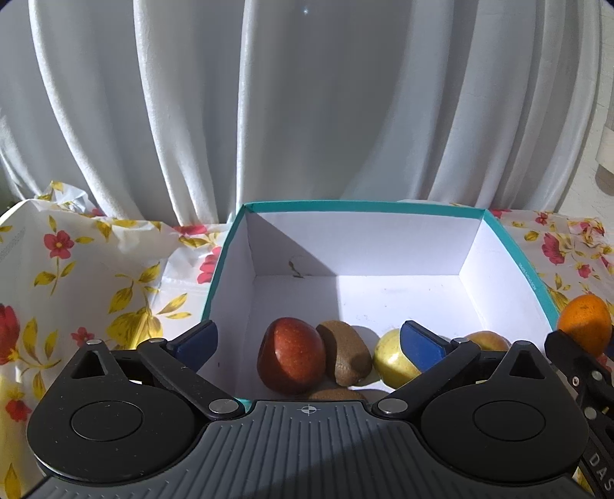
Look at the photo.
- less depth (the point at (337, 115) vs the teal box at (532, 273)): the teal box at (532, 273)
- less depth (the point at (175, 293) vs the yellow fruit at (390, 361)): the yellow fruit at (390, 361)
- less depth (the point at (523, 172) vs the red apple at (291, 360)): the red apple at (291, 360)
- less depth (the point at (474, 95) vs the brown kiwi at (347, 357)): the brown kiwi at (347, 357)
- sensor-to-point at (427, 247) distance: 331 mm
